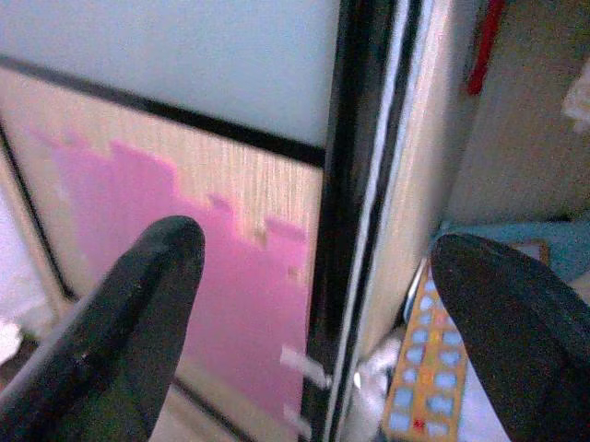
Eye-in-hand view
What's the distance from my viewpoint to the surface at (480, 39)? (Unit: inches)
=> The depth is 17.8 in.
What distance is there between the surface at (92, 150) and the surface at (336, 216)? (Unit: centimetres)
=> They're about 40.5 cm apart.
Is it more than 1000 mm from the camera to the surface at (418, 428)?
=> No
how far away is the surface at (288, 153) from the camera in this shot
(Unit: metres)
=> Roughly 0.335 m from the viewpoint.
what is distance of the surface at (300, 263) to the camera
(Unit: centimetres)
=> Roughly 38.4 cm.
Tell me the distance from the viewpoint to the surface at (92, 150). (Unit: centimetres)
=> 54.2 cm from the camera.
